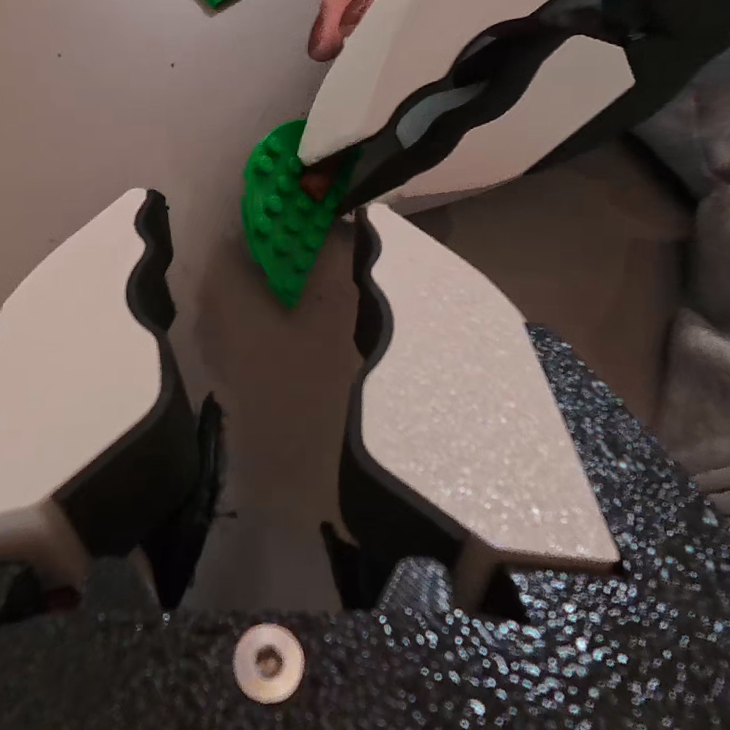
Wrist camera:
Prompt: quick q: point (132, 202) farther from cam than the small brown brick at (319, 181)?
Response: No

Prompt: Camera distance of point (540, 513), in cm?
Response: About 7.4 centimetres

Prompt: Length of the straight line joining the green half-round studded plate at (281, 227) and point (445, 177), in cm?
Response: About 5.0 centimetres

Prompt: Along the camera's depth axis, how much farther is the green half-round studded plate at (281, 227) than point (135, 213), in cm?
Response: About 5.0 centimetres

